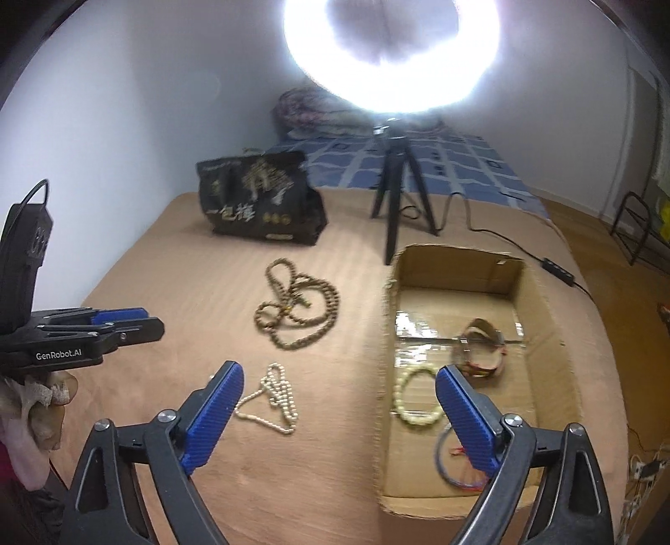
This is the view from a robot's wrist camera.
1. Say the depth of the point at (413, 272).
approximately 29.4 cm
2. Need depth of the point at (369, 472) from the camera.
approximately 17.4 cm
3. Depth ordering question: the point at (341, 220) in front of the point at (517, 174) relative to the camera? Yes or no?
yes
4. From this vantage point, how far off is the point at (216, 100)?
approximately 61.0 cm
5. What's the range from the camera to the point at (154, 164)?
approximately 48.8 cm
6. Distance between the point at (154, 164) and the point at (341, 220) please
approximately 53.2 cm
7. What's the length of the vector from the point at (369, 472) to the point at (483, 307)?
approximately 22.2 cm
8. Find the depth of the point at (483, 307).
approximately 27.5 cm
